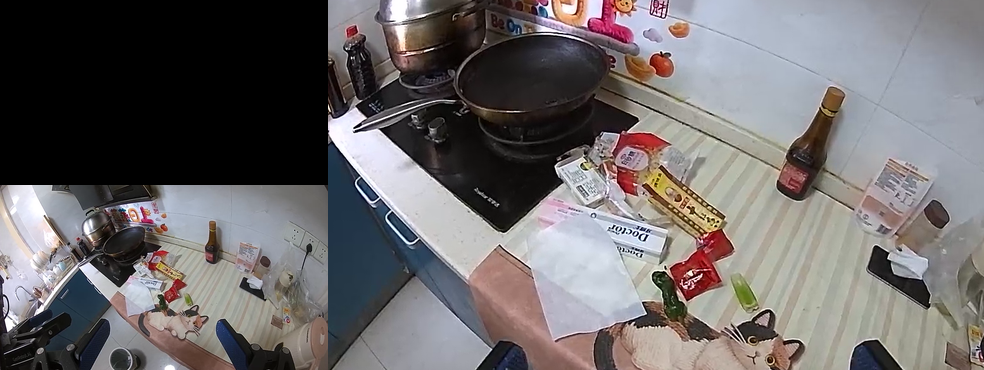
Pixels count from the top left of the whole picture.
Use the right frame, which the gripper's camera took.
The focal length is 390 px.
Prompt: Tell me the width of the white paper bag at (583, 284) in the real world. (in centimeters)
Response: 14.1 centimeters.

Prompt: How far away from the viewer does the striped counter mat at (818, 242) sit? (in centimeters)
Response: 70.5 centimeters.

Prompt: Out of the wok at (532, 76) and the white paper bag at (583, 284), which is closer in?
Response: The white paper bag.

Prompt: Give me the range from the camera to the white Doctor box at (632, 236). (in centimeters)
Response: 59.8 centimeters.

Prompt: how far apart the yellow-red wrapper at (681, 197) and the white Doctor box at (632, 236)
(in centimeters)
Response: 11.1 centimeters.

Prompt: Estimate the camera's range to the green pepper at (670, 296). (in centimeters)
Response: 56.8 centimeters.

